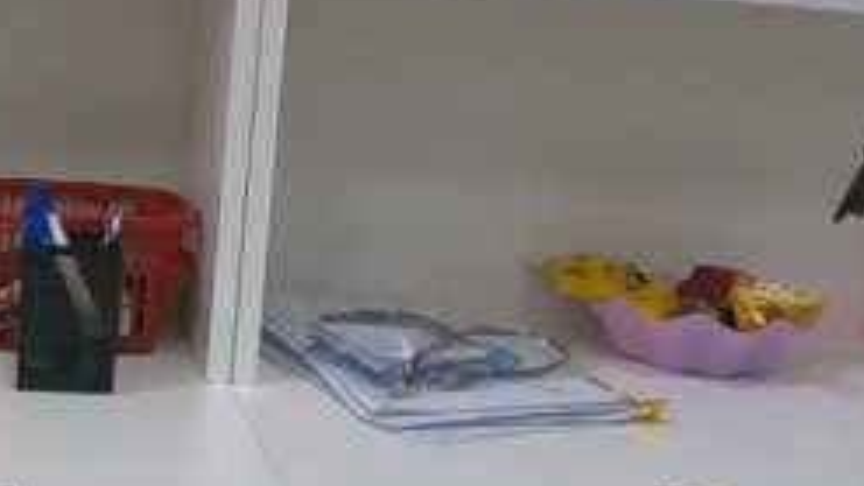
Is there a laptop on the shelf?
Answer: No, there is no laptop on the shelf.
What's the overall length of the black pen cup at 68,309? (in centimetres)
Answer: 11.6
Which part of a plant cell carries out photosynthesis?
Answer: Photosynthesis takes place in the chloroplasts.
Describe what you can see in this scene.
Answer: A shelf unit is split by an upright divider. On the left, a dark holder with pens stands in front of a red container, and on the right there is a flat stack with a looped, cable-like item on top. Further right is a purple, wavy-edged bowl filled with yellow and dark red items that look like wrapped sweets.
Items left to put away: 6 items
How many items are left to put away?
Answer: 6 items are left.
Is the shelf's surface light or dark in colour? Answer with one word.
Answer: Light
